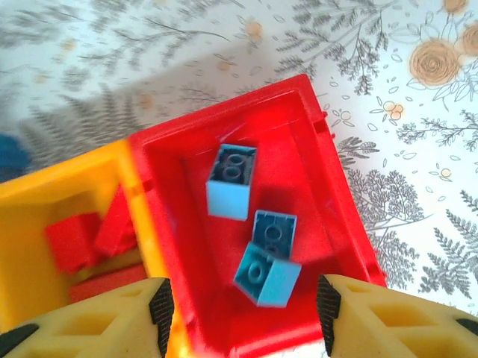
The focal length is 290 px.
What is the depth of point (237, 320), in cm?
23.6
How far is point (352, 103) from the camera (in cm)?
24.9
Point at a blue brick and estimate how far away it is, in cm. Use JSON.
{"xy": [266, 277], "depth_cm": 20.4}
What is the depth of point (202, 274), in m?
0.208
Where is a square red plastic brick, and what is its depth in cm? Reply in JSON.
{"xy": [72, 235], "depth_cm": 23.0}
